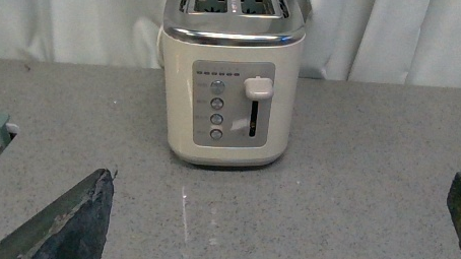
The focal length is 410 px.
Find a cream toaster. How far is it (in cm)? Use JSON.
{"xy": [209, 50], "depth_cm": 40.1}
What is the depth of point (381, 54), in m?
0.67
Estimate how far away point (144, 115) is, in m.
0.59
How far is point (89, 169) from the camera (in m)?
0.49
